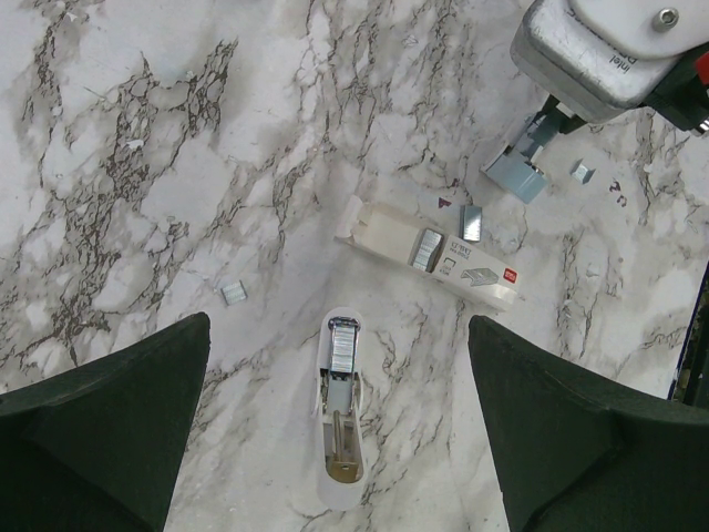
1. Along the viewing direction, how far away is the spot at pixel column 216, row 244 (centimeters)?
26.4 centimeters
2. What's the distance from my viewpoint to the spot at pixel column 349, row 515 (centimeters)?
26.3 centimeters
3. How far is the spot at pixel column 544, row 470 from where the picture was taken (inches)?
3.5 inches
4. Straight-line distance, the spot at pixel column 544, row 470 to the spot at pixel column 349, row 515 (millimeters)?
209 millimeters
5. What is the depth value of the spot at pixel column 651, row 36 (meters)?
0.114 meters
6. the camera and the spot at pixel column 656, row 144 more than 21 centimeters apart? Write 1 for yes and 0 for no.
1
